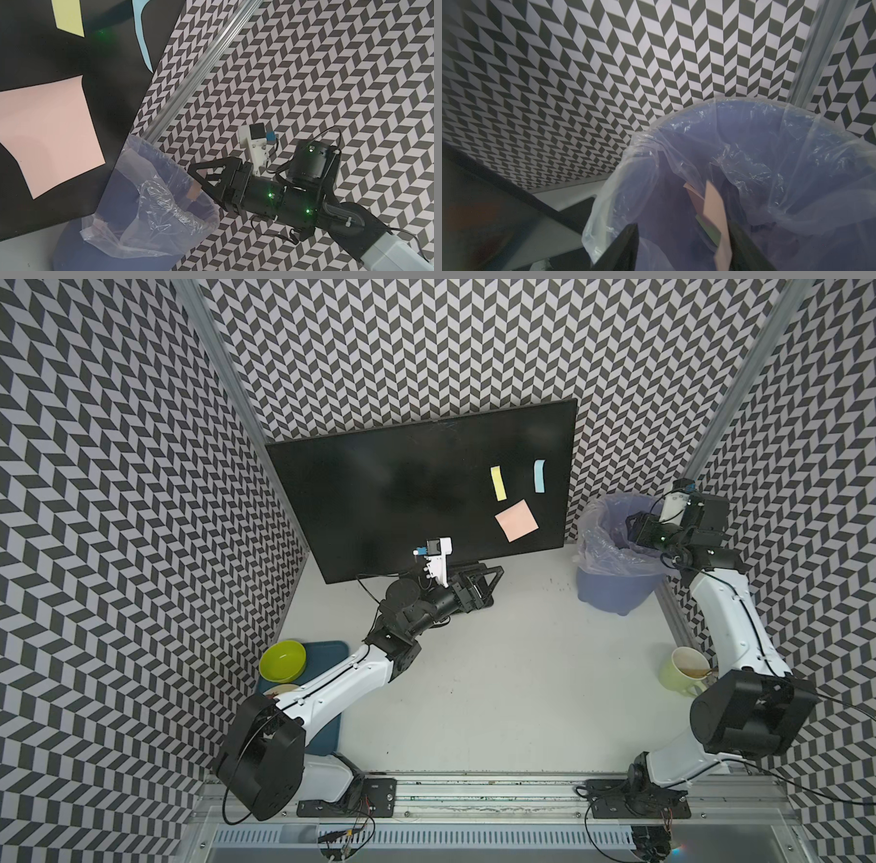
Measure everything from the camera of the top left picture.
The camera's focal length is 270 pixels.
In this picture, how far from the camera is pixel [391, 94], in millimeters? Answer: Looking through the camera, pixel [391, 94] is about 651 millimeters away.
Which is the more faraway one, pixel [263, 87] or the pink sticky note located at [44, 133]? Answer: Of the pair pixel [263, 87] and the pink sticky note located at [44, 133], the one farther out is pixel [263, 87].
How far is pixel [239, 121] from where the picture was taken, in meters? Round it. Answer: From the lens, pixel [239, 121] is about 0.73 meters away.
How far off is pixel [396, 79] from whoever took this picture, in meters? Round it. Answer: From the viewpoint of this photo, pixel [396, 79] is 0.65 meters away.
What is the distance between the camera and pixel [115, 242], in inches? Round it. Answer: Along the camera's viewing axis, pixel [115, 242] is 15 inches out.
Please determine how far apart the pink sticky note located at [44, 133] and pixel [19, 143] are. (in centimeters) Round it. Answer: The pink sticky note located at [44, 133] and pixel [19, 143] are 2 centimeters apart.
